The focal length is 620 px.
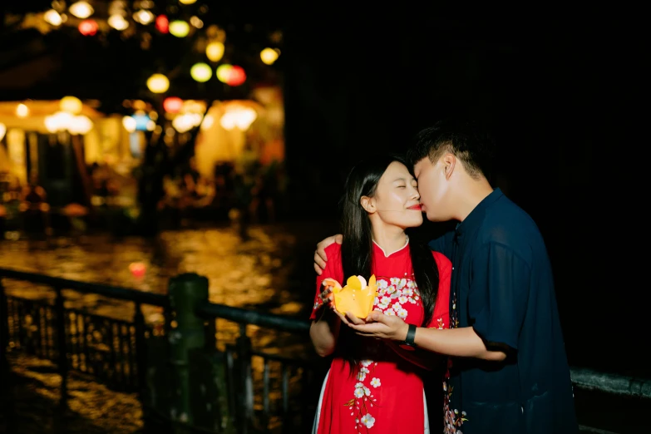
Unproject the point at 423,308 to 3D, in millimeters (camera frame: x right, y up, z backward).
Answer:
(433, -402, -2719)

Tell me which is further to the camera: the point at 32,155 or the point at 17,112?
the point at 32,155

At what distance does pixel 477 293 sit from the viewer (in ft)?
7.64

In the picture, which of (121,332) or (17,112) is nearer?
(121,332)

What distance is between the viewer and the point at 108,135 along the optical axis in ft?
85.0

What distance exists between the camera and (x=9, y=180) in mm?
20109

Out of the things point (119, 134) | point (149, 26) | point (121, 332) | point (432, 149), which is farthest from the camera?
point (119, 134)

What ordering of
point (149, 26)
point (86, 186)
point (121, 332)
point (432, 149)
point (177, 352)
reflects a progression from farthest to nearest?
1. point (86, 186)
2. point (149, 26)
3. point (121, 332)
4. point (177, 352)
5. point (432, 149)

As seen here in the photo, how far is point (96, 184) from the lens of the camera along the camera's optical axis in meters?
20.4

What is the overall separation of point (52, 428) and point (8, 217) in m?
14.0

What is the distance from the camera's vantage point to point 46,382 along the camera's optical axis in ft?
21.6

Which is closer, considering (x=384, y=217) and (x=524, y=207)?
(x=384, y=217)

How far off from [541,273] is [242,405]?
10.4 ft

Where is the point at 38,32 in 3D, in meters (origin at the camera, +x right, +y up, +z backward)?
(-5.20, 3.35, -11.15)

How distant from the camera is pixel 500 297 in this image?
224 centimetres

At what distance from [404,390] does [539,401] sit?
61 cm

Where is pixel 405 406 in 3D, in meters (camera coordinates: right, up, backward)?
(0.36, -0.84, -2.74)

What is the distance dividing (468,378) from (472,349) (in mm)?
200

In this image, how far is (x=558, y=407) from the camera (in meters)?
2.42

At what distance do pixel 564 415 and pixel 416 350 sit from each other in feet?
2.08

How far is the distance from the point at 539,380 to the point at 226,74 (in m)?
15.4

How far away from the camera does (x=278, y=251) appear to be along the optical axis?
14.6 m

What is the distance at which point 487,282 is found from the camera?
2.30 meters
